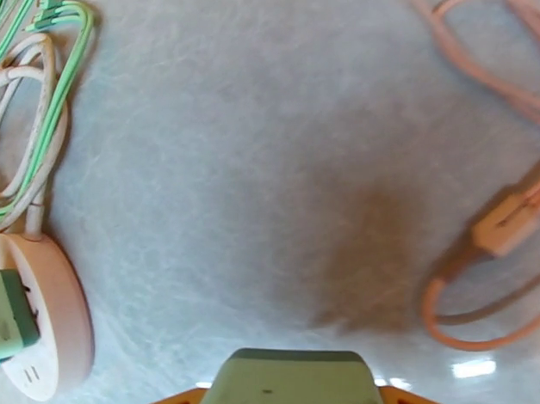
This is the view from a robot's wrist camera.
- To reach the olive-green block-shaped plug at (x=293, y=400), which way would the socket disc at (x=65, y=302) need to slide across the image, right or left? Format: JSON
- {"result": "right"}
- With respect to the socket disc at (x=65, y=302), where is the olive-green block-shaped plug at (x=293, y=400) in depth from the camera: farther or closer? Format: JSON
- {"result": "closer"}
